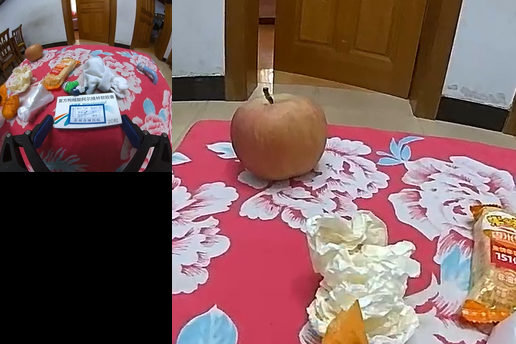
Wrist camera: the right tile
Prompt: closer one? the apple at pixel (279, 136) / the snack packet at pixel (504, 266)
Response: the snack packet

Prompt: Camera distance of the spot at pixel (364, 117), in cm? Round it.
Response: 175 centimeters

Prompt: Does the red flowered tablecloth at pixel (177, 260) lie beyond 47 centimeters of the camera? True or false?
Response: false

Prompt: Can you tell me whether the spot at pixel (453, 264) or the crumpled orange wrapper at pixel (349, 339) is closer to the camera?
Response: the crumpled orange wrapper at pixel (349, 339)

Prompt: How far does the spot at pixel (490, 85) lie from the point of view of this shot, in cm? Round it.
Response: 173 centimeters

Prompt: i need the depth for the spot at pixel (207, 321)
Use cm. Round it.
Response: 18 centimeters

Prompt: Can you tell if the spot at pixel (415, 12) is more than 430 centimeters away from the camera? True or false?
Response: false

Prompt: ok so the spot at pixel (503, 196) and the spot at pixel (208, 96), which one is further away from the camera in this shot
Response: the spot at pixel (208, 96)

